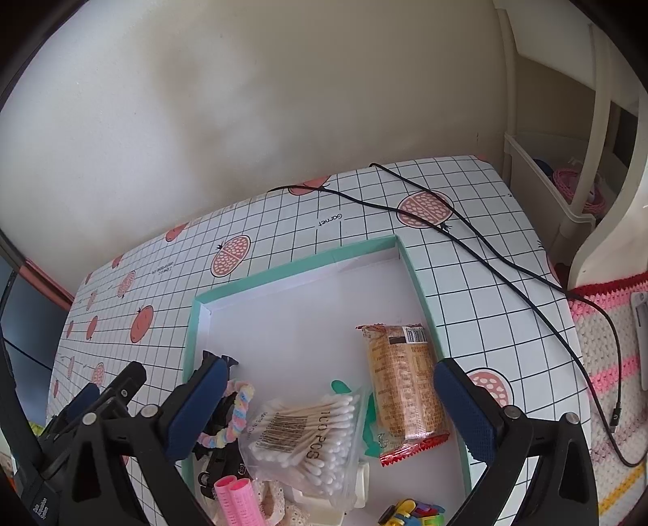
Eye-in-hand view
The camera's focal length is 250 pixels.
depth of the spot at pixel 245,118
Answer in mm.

334 mm

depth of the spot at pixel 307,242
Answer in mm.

289 mm

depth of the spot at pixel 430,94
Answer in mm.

281 mm

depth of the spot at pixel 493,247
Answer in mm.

209 mm

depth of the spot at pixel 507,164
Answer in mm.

325 mm

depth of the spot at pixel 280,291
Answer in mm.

256 mm

